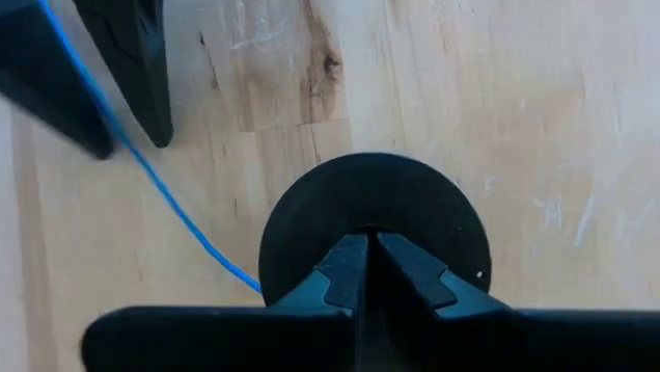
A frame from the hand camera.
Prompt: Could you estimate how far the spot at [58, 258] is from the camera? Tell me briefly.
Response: It's 0.120m away.

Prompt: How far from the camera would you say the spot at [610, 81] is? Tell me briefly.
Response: Looks like 0.106m.

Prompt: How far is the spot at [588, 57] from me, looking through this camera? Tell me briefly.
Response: Roughly 0.106m.

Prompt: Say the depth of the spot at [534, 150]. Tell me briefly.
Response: 0.109m.

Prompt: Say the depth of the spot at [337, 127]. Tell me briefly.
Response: I'd say 0.112m.

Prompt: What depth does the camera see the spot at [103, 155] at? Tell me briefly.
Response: Maybe 0.116m.

